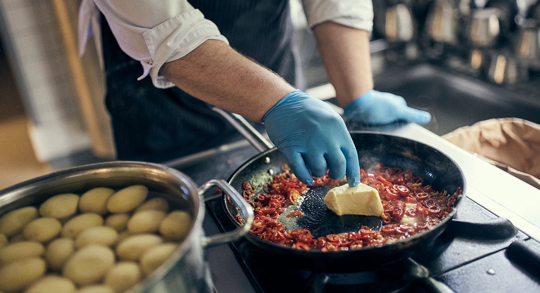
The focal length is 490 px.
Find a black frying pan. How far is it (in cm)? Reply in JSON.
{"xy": [336, 224], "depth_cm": 62.1}
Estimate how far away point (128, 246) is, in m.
0.445
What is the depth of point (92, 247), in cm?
44.6
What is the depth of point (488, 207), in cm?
63.0
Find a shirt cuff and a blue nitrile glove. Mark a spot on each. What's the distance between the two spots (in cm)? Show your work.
Shirt cuff: pixel (176, 43), depth ≈ 68.8 cm
Blue nitrile glove: pixel (312, 138), depth ≈ 65.7 cm
Difference in the image plane ≈ 23.3 cm
Depth difference = 68.8 − 65.7 = 3.1 cm
Straight-line distance = √(difference in the image plane² + depth difference²) = √(23.3² + 3.1²) = 23.5 cm
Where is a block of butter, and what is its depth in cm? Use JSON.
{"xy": [354, 200], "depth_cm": 62.3}
